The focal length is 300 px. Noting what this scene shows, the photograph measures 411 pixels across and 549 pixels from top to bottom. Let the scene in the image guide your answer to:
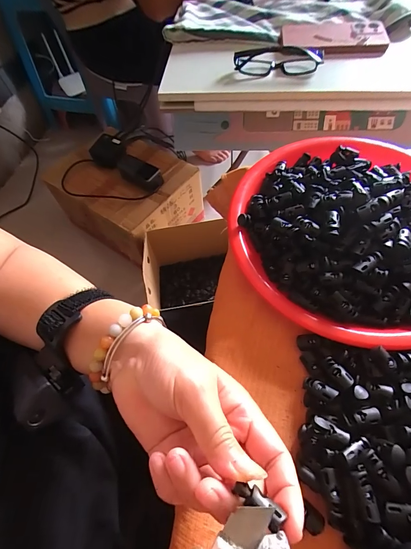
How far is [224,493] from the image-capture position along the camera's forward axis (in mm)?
149

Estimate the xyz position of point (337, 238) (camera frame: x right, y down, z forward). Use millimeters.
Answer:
(120, -33, 271)

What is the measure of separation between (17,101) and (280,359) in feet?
4.459

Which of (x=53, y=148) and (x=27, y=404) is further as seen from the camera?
(x=53, y=148)

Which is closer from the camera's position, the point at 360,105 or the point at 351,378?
the point at 351,378

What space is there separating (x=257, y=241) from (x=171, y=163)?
629 mm

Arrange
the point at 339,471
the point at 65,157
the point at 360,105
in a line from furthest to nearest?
the point at 65,157
the point at 360,105
the point at 339,471

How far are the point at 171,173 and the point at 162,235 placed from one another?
0.188 m

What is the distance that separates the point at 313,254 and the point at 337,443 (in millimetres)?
152

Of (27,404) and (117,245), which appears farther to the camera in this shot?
(117,245)

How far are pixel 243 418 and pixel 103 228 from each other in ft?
2.442

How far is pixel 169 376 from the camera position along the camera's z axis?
0.177 m

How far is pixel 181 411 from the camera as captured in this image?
0.171 m

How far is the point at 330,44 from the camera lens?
49.4cm

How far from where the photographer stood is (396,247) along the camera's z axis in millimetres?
268

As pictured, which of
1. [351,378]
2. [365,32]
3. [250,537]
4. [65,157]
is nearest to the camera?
[250,537]

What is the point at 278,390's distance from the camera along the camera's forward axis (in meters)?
0.256

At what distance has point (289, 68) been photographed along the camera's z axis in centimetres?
48.1

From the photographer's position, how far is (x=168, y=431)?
0.193 m

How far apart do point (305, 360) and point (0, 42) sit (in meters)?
1.345

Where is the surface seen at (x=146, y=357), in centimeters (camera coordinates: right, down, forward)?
(-3.9, 5.5, 19.6)

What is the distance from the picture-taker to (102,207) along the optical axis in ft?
2.571

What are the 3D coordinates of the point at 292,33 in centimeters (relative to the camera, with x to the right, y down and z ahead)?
(14.9, -41.2, 51.2)
